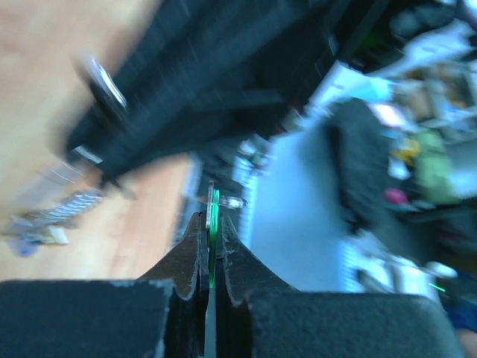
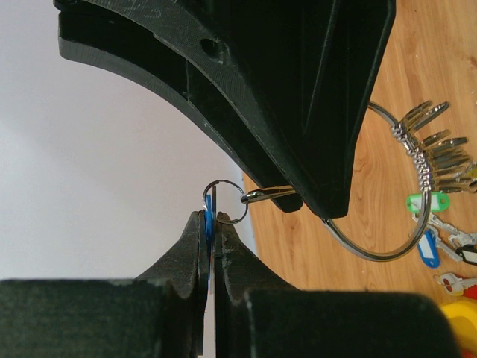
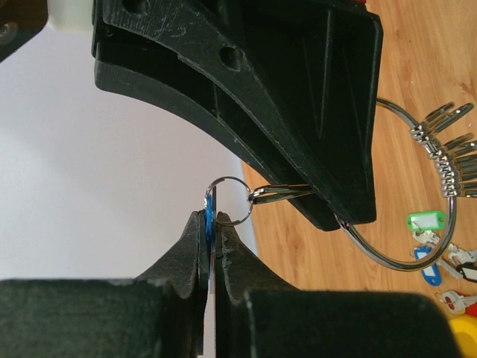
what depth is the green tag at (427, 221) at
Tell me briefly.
About 39.5 cm from the camera.
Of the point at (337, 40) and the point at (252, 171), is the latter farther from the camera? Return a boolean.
true
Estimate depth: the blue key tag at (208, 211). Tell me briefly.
12.5 cm, roughly.
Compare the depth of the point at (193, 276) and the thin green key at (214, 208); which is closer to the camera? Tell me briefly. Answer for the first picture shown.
the point at (193, 276)
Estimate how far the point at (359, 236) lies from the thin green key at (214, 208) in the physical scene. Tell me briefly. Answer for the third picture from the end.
roughly 80.7 cm
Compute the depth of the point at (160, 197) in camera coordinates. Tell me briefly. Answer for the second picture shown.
Roughly 69.7 cm from the viewpoint.
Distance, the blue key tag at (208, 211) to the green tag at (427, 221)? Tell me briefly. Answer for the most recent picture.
35.9 cm
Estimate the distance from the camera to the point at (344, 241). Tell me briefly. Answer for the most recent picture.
52.0 cm.
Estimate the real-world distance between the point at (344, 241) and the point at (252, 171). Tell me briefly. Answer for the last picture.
Best guess: 28.9 cm.
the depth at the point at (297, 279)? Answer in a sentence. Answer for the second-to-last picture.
That's 63.2 cm.
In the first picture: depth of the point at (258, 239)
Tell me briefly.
Roughly 52.5 cm.
